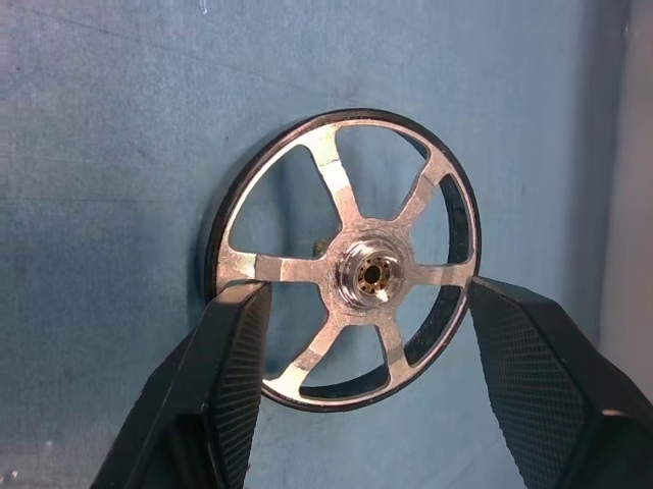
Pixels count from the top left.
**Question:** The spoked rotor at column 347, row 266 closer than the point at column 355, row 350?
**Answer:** yes

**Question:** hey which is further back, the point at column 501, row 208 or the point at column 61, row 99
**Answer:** the point at column 501, row 208

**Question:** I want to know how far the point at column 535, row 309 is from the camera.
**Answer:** 0.078 m

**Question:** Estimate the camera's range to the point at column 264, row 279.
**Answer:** 0.104 m

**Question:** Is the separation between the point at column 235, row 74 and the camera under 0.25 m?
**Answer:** yes

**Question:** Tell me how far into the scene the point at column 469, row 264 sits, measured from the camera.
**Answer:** 0.127 m

